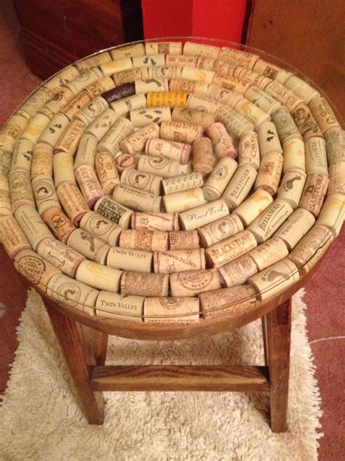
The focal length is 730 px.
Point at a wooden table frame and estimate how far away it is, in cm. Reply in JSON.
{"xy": [176, 378], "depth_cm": 79.6}
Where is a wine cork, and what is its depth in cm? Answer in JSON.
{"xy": [228, 302], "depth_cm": 63.7}
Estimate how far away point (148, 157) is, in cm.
73.8
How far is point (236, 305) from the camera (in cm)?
63.9
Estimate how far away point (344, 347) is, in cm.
94.2
